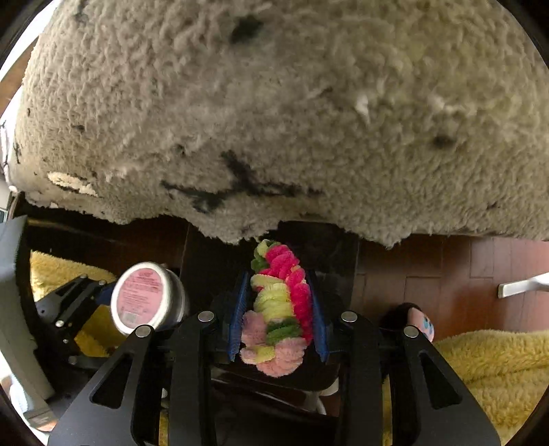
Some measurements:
**What is the depth value of pixel 175,145?**
3.2 inches

**Please tell me the depth of pixel 117,241 as seen from the camera.**
24.4 inches

**i need the depth for pixel 278,284**
4.0 inches

**I'm checking: pixel 345,351 further than 1 inch from the camera?**
yes

**What is the distance between the camera and pixel 160,227?**
22.6 inches

